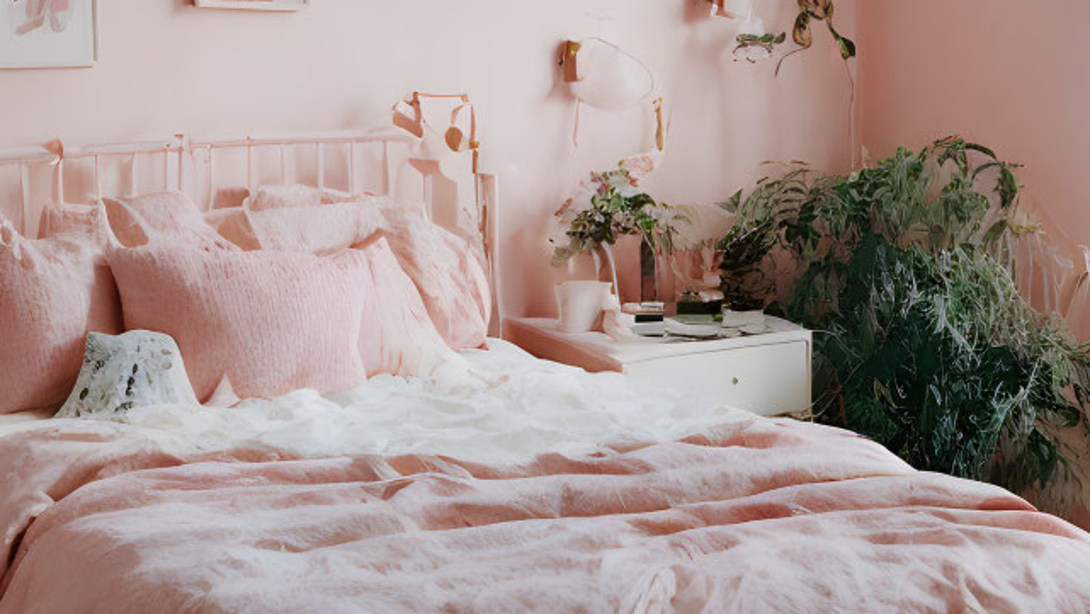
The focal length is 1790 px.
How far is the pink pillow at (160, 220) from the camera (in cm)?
377.0
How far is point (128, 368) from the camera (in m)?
3.459
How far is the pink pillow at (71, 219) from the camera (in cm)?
371.5
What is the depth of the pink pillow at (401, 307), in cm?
385.9
